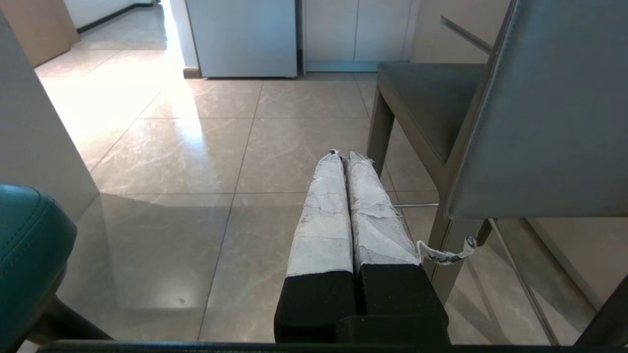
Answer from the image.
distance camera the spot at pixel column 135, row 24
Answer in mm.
3209 millimeters.

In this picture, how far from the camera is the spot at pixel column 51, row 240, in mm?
269 millimeters.

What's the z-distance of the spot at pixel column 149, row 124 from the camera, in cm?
160.0 centimeters.

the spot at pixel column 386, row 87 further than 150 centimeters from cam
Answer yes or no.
No.

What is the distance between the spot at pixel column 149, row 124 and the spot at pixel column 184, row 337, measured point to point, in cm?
117.3 centimeters.

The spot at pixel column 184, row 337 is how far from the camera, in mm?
784 millimeters.

